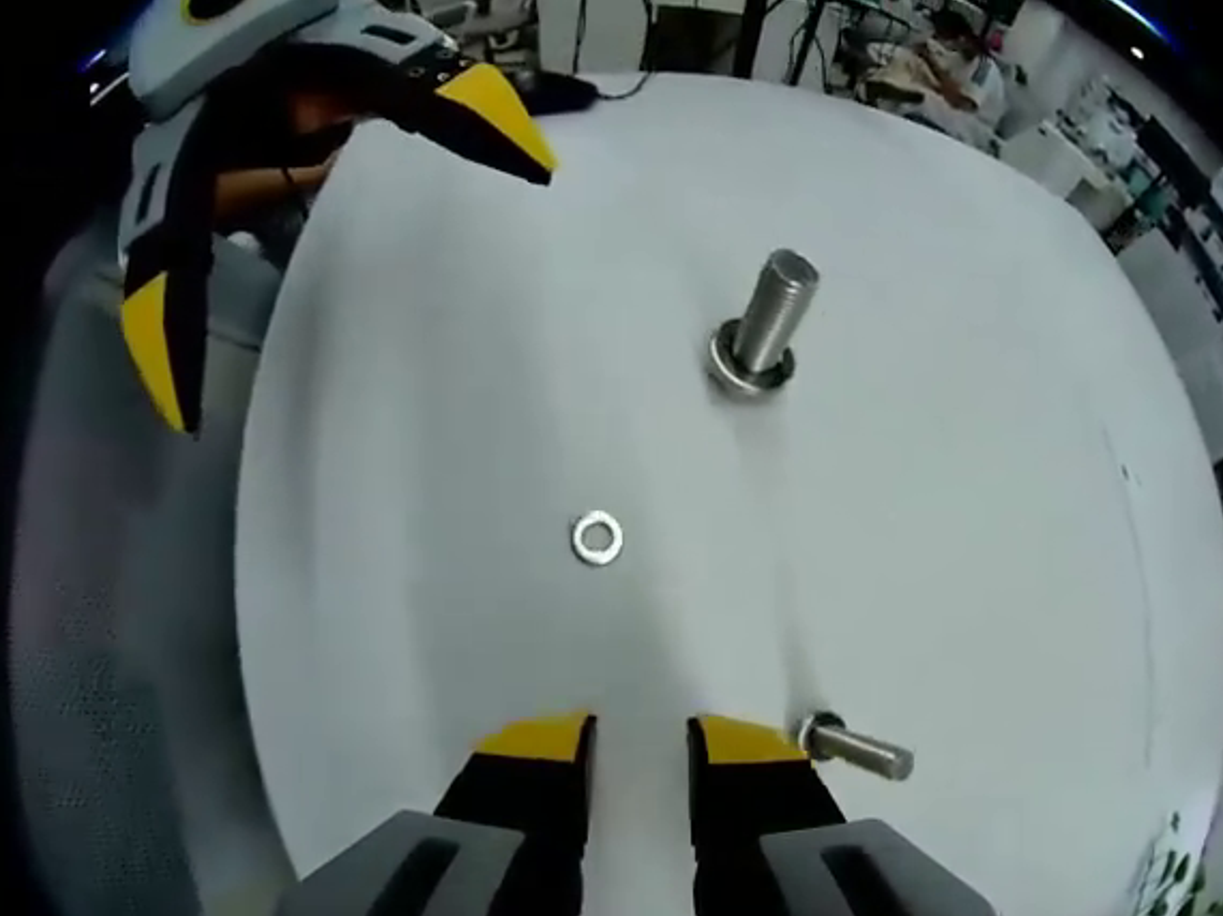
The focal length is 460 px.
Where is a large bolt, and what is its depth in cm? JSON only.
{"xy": [749, 348], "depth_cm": 15.6}
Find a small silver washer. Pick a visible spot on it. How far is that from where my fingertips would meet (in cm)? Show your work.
Where the fingertips would meet: pixel (634, 727), depth: about 12.5 cm
Small silver washer: pixel (588, 554), depth: about 16.1 cm
Forward = object depth - fingertip depth = 16.1 - 12.5 = 3.6 cm
Right of the fingertips: about -1.5 cm
Down from the fingertips: about -4.9 cm
Distance = sqrt(forward^2 + right^2 + down^2) = sqrt(3.6^2 + (-1.5)^2 + (-4.9)^2) = 6.3 cm
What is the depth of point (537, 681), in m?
0.15
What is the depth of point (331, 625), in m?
0.15
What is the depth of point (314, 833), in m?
0.13
